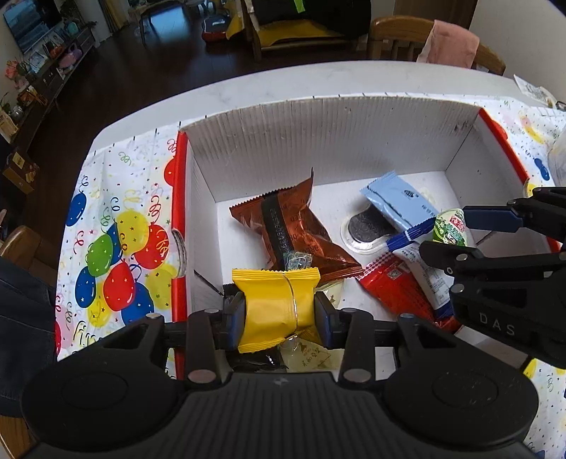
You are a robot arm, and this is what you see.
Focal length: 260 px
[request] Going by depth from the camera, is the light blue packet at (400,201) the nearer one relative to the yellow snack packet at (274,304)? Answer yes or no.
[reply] No
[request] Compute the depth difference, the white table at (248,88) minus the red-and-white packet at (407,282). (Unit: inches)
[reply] 6.1 inches
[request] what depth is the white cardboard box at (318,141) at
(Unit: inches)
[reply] 8.6 inches
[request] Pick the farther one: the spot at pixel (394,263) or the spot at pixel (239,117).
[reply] The spot at pixel (394,263)
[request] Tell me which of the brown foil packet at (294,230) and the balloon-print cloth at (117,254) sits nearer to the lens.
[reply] The brown foil packet
